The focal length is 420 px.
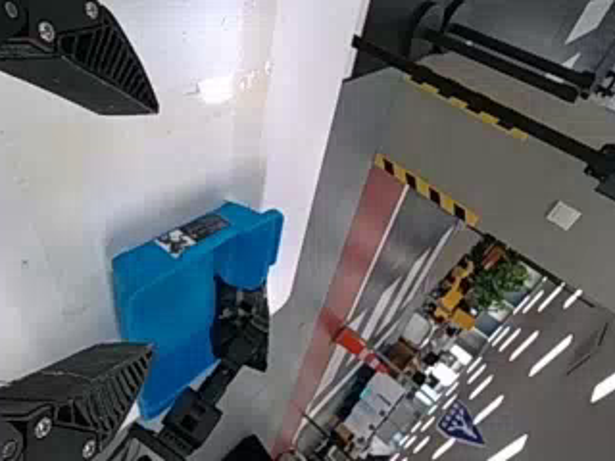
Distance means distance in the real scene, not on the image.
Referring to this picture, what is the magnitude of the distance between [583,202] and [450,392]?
303.69 inches

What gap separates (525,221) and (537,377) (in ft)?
17.027

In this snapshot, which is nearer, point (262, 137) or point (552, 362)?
point (262, 137)

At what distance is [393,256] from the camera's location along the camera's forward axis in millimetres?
4955

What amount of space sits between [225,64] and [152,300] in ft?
1.091

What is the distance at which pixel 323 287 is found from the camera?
12.216 ft

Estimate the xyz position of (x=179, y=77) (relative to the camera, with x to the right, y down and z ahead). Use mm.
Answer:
(-126, -151, 406)

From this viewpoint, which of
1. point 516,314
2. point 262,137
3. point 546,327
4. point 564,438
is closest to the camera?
point 262,137

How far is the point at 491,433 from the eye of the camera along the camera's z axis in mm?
6315

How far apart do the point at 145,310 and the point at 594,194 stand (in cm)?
226.4

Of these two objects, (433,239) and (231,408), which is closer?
(231,408)

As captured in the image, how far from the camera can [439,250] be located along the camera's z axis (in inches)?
280.18

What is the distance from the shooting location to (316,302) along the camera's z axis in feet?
12.501

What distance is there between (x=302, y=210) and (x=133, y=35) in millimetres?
470

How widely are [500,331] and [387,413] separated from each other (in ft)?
10.954

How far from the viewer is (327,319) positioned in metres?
4.472

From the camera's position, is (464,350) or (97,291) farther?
(464,350)

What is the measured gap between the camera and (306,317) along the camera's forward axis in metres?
3.874

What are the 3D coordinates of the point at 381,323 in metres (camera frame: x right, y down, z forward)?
(1.243, 1.570, 7.009)

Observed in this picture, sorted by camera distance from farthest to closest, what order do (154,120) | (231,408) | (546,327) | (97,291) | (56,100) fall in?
(546,327) > (231,408) > (97,291) > (154,120) > (56,100)

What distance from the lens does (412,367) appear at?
353.91 inches

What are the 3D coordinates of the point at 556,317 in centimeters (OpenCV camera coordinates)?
(452.1, 159.1, 752.5)

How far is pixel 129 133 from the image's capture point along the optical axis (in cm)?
40.1
